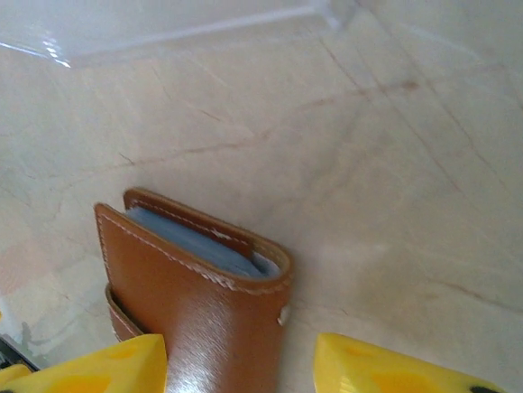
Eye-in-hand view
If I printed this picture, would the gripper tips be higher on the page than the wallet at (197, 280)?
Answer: no
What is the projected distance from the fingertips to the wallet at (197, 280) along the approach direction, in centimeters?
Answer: 1.3
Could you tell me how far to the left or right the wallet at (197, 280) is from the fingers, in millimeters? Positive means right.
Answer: -11
